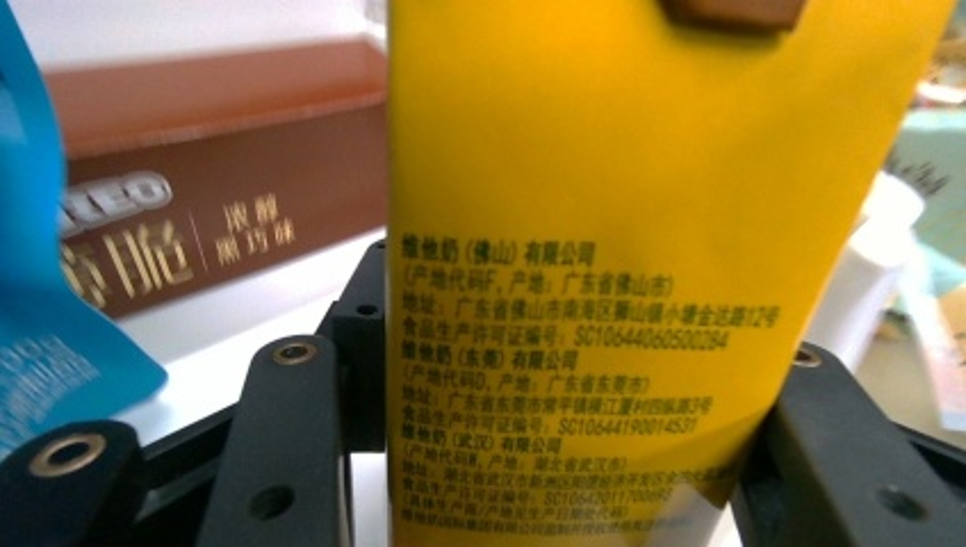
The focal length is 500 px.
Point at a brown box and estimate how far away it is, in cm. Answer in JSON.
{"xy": [226, 144], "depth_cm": 13.1}
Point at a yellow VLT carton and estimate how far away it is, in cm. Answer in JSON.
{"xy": [639, 153], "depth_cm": 4.5}
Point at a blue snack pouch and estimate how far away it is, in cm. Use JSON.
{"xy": [78, 372], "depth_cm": 10.5}
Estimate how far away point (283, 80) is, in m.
0.153
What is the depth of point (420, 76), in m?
0.043
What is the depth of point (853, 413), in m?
0.063
